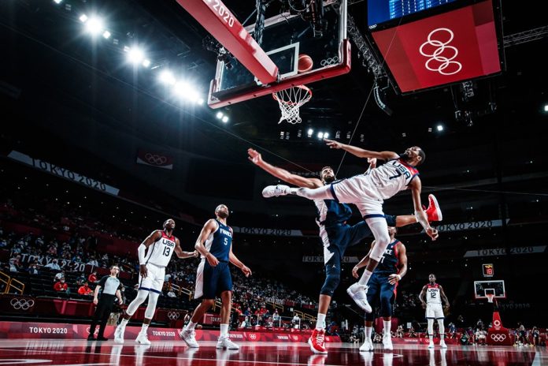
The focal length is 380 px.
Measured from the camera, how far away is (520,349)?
10.6m

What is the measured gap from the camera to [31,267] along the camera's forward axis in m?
12.9

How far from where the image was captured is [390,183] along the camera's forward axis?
464 centimetres

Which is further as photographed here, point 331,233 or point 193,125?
point 193,125

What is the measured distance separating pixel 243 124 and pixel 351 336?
1409 centimetres

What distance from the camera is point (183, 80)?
17.0 metres

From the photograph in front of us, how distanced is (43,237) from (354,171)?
74.5ft

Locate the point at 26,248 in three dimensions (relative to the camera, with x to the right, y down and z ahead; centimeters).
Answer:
(-1033, 271, 1603)

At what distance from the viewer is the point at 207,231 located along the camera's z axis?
565 centimetres

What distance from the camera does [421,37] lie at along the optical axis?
755cm

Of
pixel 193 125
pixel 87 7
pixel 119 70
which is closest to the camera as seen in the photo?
pixel 87 7

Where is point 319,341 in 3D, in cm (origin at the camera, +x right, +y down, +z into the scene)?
(53, 185, 451)

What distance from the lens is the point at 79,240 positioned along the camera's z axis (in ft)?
67.0

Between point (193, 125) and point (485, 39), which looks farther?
point (193, 125)

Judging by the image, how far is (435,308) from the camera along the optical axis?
975 centimetres

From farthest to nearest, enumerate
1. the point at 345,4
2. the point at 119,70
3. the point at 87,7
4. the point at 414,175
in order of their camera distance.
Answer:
1. the point at 119,70
2. the point at 87,7
3. the point at 345,4
4. the point at 414,175

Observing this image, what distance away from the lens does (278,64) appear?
6.94m

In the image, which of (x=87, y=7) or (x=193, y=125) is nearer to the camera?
(x=87, y=7)

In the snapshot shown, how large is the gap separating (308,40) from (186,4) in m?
2.44

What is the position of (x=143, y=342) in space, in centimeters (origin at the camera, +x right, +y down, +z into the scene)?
(-209, 256, 616)

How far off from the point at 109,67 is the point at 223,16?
14.8 metres

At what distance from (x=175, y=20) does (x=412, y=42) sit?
928 cm

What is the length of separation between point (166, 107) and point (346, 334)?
1636 cm
